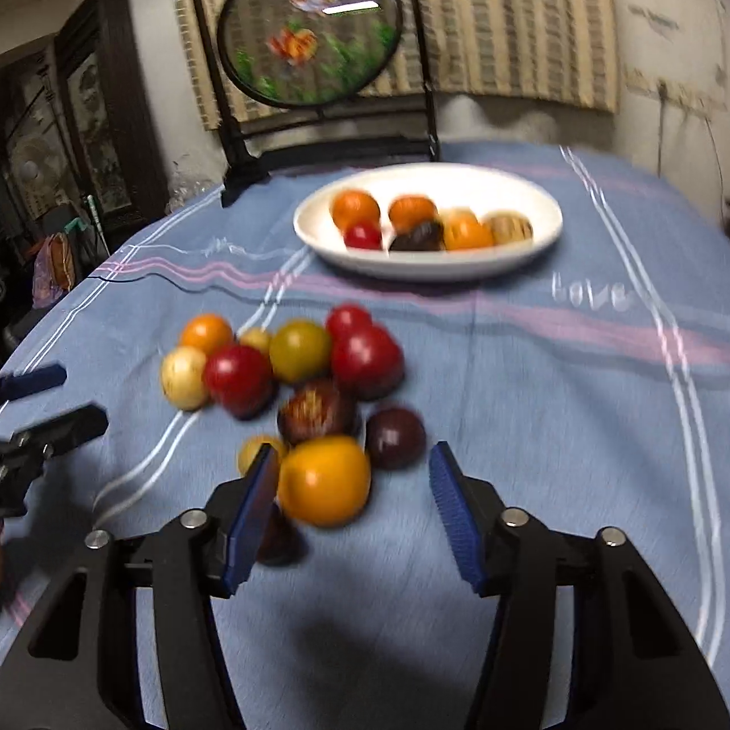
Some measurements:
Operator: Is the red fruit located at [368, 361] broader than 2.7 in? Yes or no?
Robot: no
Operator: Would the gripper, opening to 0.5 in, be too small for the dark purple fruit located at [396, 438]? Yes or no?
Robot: yes
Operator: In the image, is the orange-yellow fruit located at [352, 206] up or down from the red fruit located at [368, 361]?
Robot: up
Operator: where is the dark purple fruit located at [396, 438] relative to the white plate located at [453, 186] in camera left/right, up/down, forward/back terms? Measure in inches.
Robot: 3.8 in to the left, 9.4 in down, 8.4 in back
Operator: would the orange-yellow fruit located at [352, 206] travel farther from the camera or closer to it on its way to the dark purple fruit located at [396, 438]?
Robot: closer
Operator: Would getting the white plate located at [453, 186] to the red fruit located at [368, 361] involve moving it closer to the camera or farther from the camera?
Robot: closer
